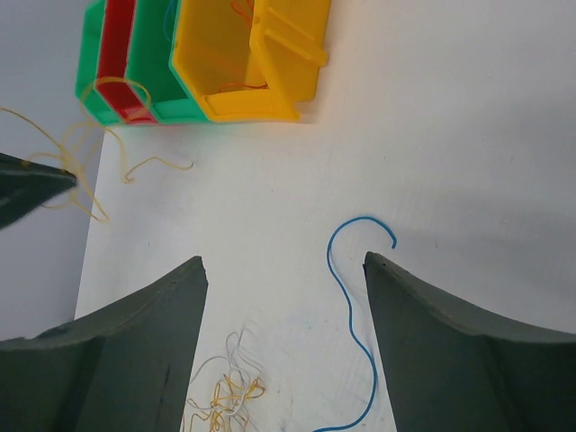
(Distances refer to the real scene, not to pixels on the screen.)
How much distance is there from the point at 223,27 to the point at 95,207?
52.5 cm

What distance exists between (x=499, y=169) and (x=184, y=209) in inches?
13.99

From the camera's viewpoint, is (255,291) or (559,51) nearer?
(559,51)

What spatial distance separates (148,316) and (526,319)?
19.0 centimetres

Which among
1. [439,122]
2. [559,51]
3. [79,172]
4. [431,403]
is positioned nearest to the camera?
[431,403]

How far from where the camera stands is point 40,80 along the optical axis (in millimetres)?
667

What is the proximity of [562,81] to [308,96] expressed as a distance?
6.66 inches

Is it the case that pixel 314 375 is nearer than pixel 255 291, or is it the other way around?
pixel 314 375

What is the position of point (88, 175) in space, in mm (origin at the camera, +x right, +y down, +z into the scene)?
(-440, -101, 766)

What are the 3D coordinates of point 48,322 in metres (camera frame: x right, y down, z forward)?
(-0.543, 0.229, 0.783)

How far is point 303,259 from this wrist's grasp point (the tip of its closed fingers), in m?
0.149

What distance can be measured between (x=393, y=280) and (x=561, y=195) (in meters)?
0.129

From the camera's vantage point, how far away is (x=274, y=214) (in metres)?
0.327

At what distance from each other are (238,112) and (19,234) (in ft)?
2.115

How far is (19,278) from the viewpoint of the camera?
724 mm

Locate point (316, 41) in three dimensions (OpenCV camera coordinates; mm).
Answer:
(22, -143, 278)

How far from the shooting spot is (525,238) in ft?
0.615

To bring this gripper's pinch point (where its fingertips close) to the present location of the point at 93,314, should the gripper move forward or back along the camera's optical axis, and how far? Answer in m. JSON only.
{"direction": "back", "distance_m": 0.061}

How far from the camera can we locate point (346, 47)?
28.3cm

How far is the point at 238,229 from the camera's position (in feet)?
1.193

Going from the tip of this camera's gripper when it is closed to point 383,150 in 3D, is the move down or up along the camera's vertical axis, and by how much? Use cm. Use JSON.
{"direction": "up", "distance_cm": 6.8}

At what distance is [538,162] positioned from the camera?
186 millimetres

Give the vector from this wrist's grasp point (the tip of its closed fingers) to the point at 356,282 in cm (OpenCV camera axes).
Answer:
(5.1, 2.8, 10.9)

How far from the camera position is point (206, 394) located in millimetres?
380

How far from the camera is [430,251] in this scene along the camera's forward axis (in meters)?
0.222

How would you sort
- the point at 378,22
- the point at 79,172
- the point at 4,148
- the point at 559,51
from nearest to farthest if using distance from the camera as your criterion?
the point at 559,51 → the point at 378,22 → the point at 4,148 → the point at 79,172
